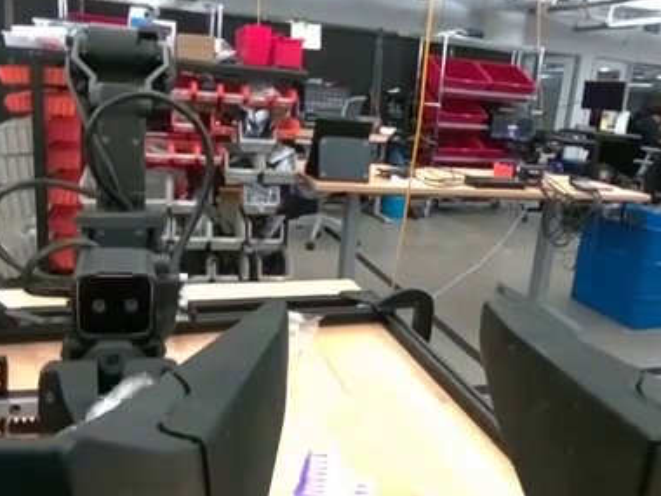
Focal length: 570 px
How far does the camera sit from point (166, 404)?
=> 2.6 inches
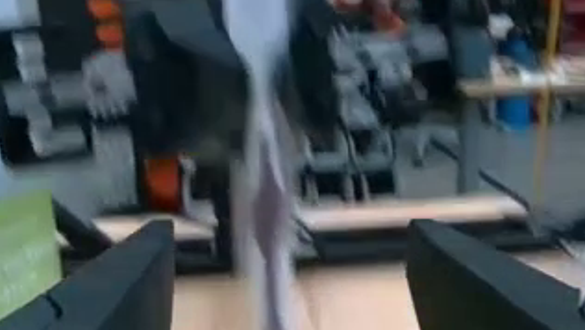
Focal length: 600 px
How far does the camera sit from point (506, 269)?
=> 3.4 inches
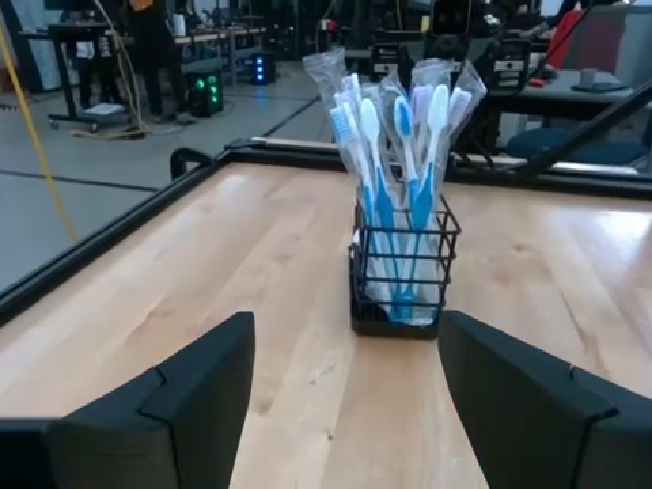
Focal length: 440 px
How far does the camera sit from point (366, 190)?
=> 13.6 inches
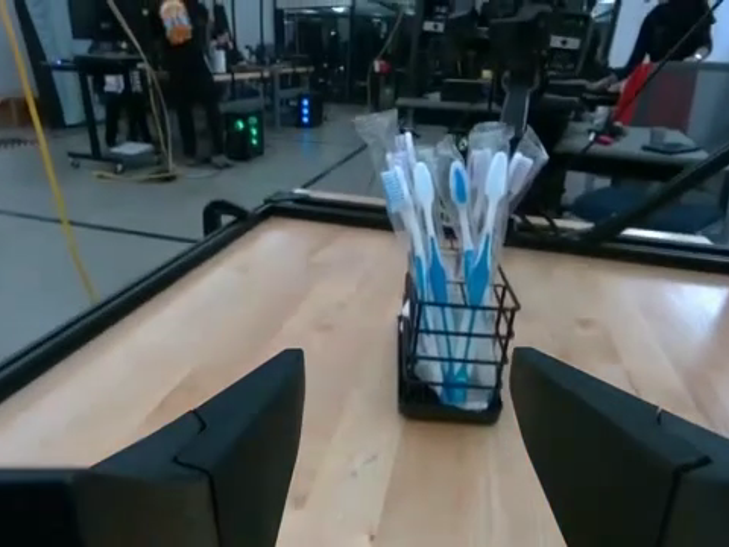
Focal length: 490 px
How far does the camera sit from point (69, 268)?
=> 98.4 inches
